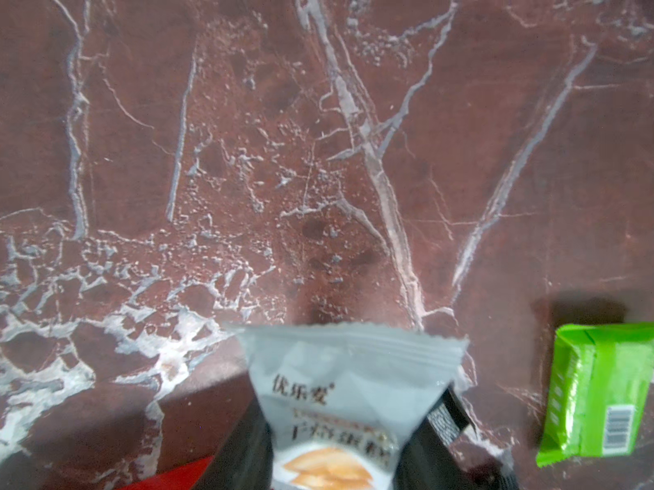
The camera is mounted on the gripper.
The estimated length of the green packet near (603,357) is 70 mm.
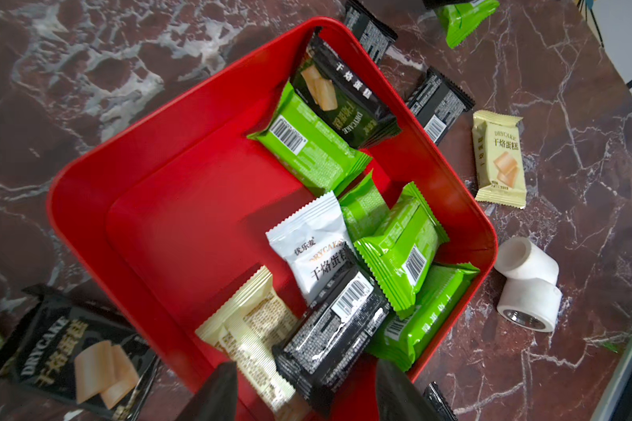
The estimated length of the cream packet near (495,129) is 80 mm.
